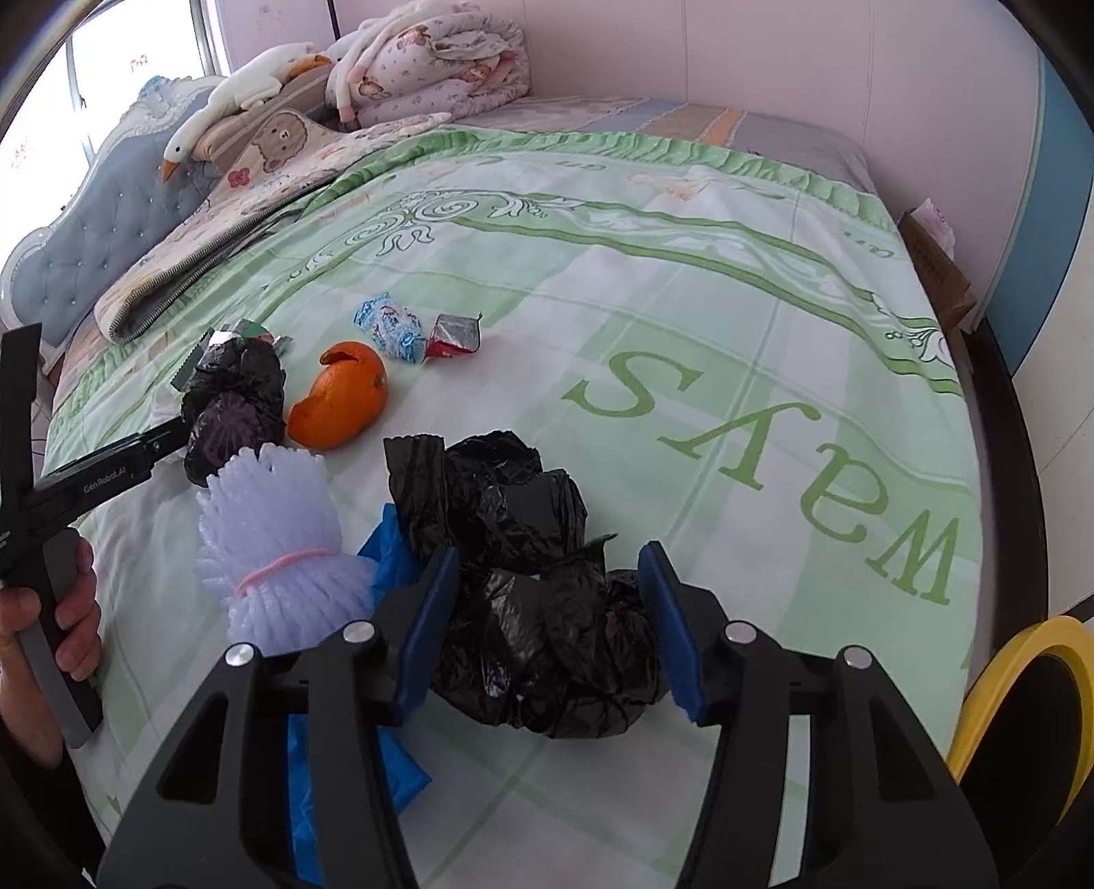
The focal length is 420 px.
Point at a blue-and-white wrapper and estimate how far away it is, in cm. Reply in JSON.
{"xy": [388, 331], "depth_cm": 23.2}
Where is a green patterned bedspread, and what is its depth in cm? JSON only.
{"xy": [685, 286], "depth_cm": 25.0}
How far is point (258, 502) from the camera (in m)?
0.112
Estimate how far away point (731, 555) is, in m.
0.145
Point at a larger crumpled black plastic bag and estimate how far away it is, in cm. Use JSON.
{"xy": [533, 602], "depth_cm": 9.9}
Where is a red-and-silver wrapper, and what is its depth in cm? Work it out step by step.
Position in the image: (455, 336)
Endpoints: (429, 337), (480, 337)
Apparent size = 480 - 429 = 51 px
Real size ≈ 2.7 cm
Depth = focal length * real size / apparent size = 420 * 2.7 / 51 = 22.2 cm
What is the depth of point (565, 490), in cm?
13.6
